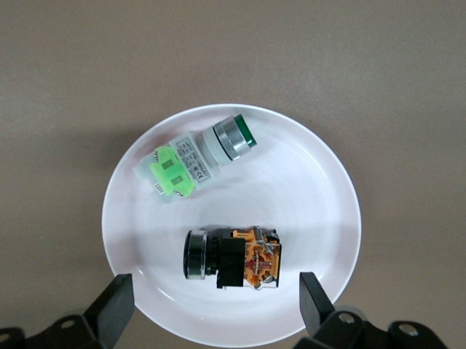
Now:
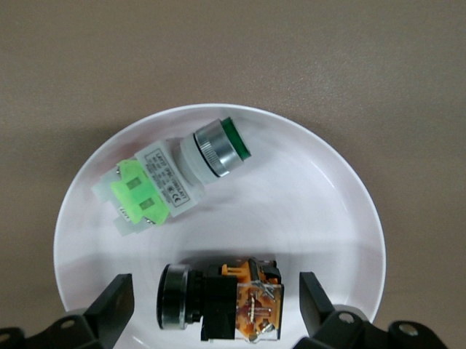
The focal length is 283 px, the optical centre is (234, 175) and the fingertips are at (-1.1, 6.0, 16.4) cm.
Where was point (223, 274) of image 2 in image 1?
[234, 237]
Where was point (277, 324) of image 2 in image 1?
[275, 275]
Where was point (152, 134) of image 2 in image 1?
[179, 127]
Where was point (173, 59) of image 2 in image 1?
[196, 68]
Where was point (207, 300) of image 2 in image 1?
[222, 255]
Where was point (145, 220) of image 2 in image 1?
[175, 193]
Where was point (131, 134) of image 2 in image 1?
[163, 127]
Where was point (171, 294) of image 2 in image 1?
[194, 251]
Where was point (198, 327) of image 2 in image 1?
[214, 278]
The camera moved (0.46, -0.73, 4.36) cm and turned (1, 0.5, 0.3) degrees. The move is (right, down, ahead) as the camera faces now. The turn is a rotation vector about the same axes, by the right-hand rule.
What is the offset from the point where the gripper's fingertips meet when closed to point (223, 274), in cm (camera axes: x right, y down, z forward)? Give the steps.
Same point in image 1: (234, 237)
Lens distortion: small
Without the rotation = (234, 237) rotated by (-1, -0.5, -0.3) degrees = (232, 242)
Shift in y = 242 - 274 = -32 px
Pixels from centre = 242 - 175 = 67 px
Depth = (focal length × move down - pixels from centre × move ahead) / shift = (283 × (-0.73) - 67 × 4.36) / (-32) = (-206.59 - 292.12) / (-32) = -498.71 / (-32) = 15.6 cm
Right of the camera = (x - centre x) × depth / focal length = (223 - 234) × 15.6 / 283 = -0.6 cm
Down from the camera = (y - centre y) × depth / focal length = (274 - 175) × 15.6 / 283 = 5.5 cm
Offset = (right, down, depth) - fingertips = (-0.6, 5.5, 15.6) - (-1.1, 6.0, 16.4) = (0.5, -0.5, -0.8) cm
If I closed now, would that point be between the fingertips? yes
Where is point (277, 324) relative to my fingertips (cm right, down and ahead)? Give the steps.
Same point in image 1: (275, 275)
Lens distortion: small
Without the rotation = (275, 275) rotated by (-1, -0.5, -0.3) degrees = (273, 280)
Shift in y = 280 - 324 = -44 px
Pixels from centre = 280 - 175 = 105 px
Depth = (focal length × move down - pixels from centre × move ahead) / shift = (283 × (-0.73) - 105 × 4.36) / (-44) = (-206.59 - 457.8) / (-44) = -664.39 / (-44) = 15.1 cm
Right of the camera = (x - centre x) × depth / focal length = (277 - 234) × 15.1 / 283 = 2.3 cm
Down from the camera = (y - centre y) × depth / focal length = (324 - 175) × 15.1 / 283 = 8.0 cm
Offset = (right, down, depth) - fingertips = (2.3, 8.0, 15.1) - (-1.1, 6.0, 16.4) = (3.4, 2.0, -1.3) cm
If I closed now, would that point be between the fingertips? no
